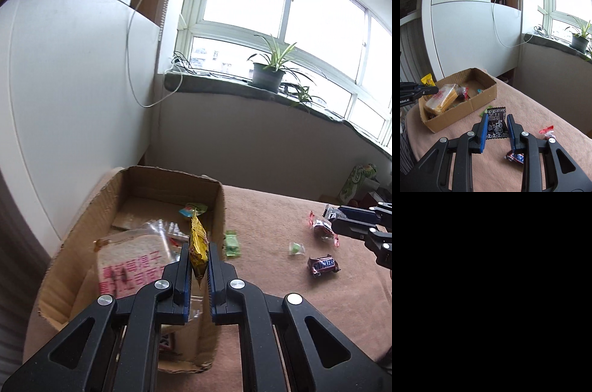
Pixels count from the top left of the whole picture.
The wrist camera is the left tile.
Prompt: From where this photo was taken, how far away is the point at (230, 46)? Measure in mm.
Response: 1050 mm

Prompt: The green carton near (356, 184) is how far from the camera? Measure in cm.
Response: 74 cm

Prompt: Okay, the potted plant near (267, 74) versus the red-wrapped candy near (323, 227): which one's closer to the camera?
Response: the red-wrapped candy

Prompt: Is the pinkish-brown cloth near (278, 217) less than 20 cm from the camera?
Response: nope

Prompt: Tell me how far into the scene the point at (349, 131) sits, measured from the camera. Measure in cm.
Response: 65 cm

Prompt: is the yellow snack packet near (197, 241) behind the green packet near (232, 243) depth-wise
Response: nope

